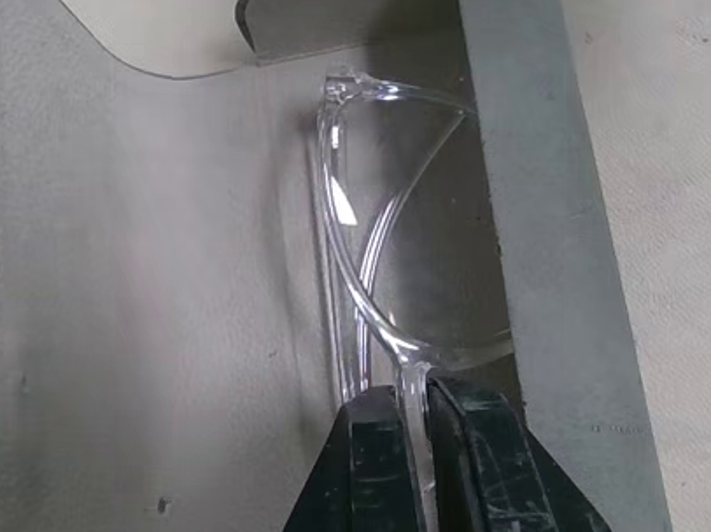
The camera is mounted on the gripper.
The open case seen at (128, 343) — depth? Write numbers in words. -> One hundred twenty-one millimetres.
Checking: how far is point (49, 109) from my camera right now? Write numbers in words. -> One hundred fifteen millimetres.
What is the distance between the camera and point (414, 62)? Write numbers in words. -> One hundred thirty-seven millimetres.
Determine whether point (179, 93) or point (577, 210) is closer to the camera. -> Point (577, 210).
What depth would a depth sensor at the camera report for point (708, 282)? Write numbers in words. -> One hundred twenty-five millimetres.
